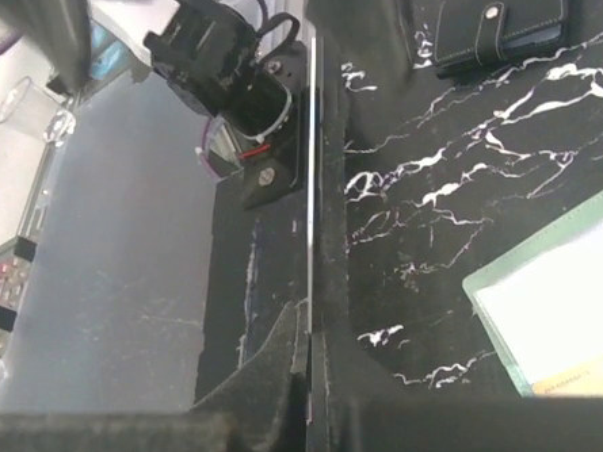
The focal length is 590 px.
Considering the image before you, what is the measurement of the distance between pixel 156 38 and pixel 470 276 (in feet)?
1.028

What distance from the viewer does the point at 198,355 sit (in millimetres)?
512

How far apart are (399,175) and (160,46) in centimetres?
21.9

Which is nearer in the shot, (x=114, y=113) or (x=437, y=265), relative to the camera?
(x=437, y=265)

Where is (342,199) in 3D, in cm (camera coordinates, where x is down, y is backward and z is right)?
(-2.2, -48.7, 3.4)

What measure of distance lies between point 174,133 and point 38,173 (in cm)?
37.7

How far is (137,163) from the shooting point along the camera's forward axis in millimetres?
767

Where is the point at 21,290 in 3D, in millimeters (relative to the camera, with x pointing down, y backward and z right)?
(90, -829, -391)

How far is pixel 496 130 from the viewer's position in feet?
1.366

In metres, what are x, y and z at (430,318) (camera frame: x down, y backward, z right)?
(0.061, -0.381, 0.084)

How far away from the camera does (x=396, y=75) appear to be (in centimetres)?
18.0

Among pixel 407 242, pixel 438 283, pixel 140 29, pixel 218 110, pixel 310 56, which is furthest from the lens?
pixel 310 56

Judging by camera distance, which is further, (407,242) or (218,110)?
(218,110)

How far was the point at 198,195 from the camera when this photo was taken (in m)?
0.634

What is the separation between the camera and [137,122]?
0.827 metres

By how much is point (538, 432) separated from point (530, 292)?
300 mm

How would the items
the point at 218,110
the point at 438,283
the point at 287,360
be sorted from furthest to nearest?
the point at 218,110 → the point at 438,283 → the point at 287,360

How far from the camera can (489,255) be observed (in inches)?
14.71

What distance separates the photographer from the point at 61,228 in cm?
83.3

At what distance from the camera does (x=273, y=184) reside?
0.548 meters

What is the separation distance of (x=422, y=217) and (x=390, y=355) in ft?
0.338

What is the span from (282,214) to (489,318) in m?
0.246

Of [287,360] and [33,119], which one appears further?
[33,119]
